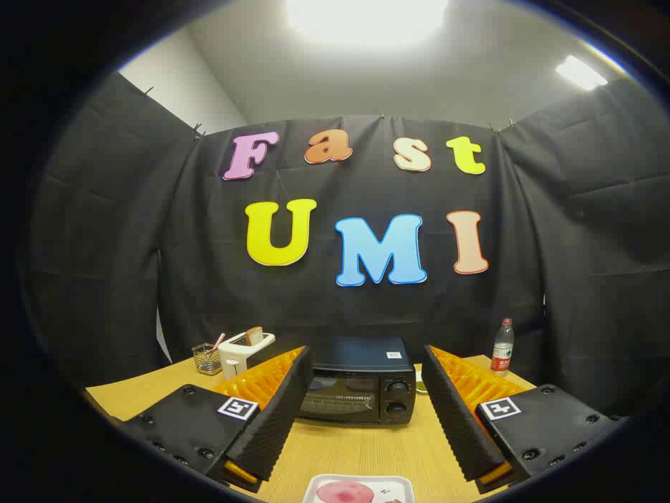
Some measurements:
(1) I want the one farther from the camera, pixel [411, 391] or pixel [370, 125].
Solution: pixel [370, 125]
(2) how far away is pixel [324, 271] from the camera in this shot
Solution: 898mm
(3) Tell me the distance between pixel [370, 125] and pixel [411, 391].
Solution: 1304mm
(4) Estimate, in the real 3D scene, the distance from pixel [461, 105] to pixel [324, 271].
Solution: 2482mm
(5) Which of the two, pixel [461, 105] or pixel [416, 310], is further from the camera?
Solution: pixel [461, 105]
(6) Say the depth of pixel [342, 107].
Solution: 2124mm
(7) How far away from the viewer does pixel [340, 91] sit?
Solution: 1934mm
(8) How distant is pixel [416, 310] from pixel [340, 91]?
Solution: 2571mm
